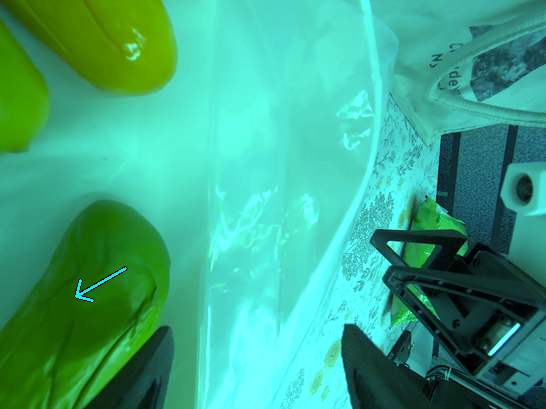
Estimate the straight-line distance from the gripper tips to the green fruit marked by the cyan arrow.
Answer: Approx. 7.0 cm.
